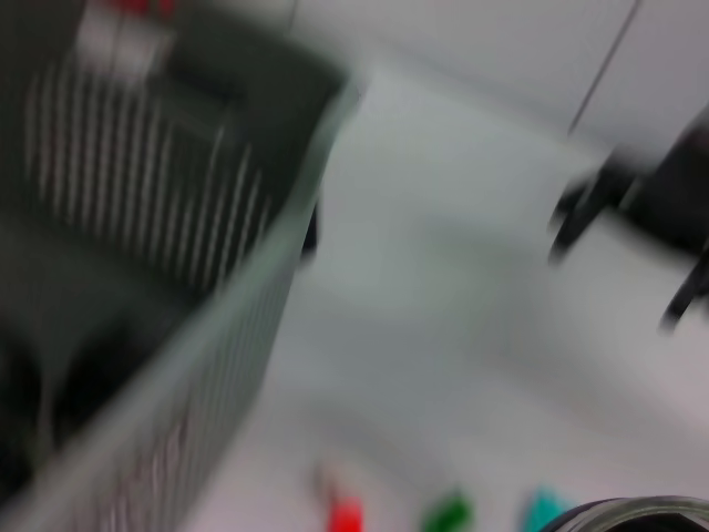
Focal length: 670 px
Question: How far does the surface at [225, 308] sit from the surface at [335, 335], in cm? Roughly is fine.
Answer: 23

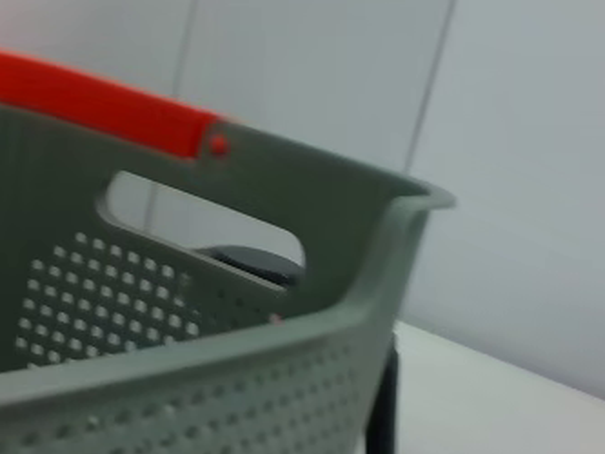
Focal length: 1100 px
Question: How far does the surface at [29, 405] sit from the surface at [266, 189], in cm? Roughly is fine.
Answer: 26

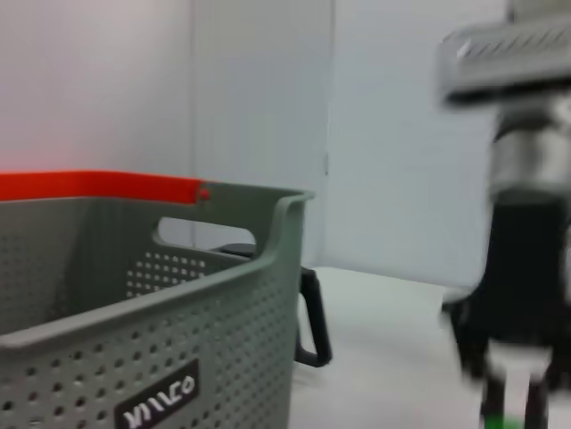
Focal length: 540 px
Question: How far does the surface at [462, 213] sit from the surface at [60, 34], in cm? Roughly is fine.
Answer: 64

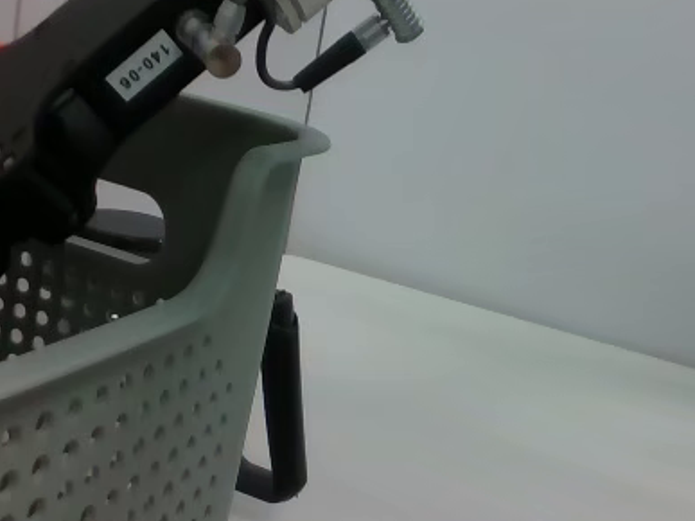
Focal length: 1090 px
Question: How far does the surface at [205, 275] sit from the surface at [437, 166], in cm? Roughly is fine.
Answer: 63

